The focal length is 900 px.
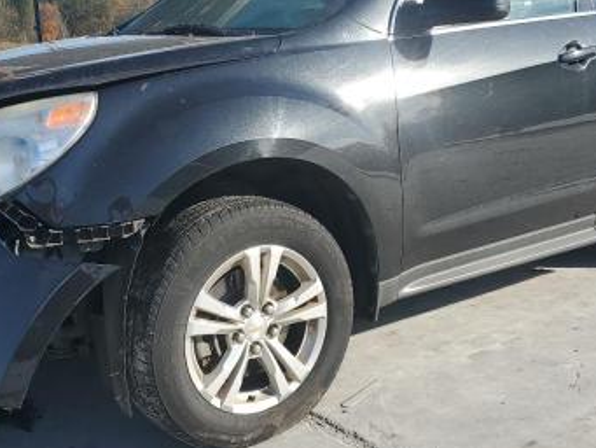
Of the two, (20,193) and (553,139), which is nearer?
(20,193)

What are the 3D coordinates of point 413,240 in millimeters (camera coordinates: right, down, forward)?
(405, 58, 3161)

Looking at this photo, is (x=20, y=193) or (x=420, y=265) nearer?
(x=20, y=193)

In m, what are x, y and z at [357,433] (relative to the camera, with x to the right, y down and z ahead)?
(0.19, 0.67, 2.91)

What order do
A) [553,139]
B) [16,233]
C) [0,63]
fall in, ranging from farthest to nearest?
[553,139]
[0,63]
[16,233]

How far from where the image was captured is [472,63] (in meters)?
3.25

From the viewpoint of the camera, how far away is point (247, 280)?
277 centimetres

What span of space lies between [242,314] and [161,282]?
1.06 ft

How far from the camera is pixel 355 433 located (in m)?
2.91

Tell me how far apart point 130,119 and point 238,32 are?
796 millimetres

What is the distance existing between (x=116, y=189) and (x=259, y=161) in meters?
0.52

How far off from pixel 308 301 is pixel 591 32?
173 cm

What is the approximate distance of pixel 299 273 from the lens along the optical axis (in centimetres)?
288

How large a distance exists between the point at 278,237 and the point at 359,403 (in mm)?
737

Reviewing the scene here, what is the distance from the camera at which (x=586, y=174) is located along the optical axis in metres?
3.69

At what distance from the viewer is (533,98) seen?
11.2 feet

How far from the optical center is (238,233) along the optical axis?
2.68 metres

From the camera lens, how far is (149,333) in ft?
8.40

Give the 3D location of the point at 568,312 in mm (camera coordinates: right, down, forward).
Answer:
(1185, 386, 3925)

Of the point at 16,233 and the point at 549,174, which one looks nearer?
the point at 16,233

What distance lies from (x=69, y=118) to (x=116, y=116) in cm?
13

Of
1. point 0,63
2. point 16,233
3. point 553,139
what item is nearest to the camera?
point 16,233

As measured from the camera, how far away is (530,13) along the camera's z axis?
3550mm
